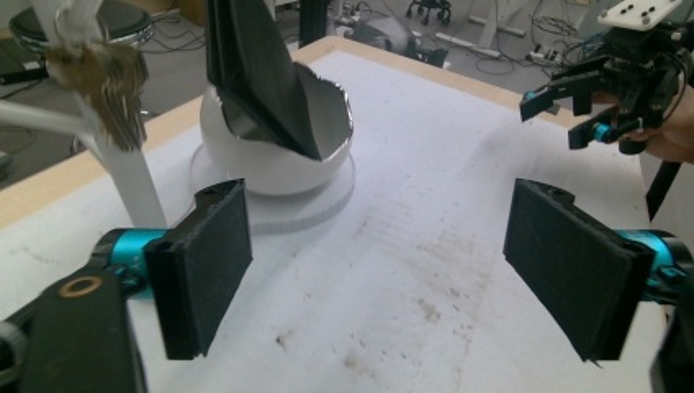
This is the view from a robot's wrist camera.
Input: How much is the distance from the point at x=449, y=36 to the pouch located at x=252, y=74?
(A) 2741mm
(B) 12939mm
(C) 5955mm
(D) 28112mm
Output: A
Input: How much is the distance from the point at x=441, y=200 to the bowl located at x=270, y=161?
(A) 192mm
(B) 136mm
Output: A
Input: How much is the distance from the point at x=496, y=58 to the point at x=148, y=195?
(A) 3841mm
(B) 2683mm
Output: B
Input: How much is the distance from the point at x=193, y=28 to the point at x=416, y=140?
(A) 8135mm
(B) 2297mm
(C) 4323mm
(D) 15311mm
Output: B
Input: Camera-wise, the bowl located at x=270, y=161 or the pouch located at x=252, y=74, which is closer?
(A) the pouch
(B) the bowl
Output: A
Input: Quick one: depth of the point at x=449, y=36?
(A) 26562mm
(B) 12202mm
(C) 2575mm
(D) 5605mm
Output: C
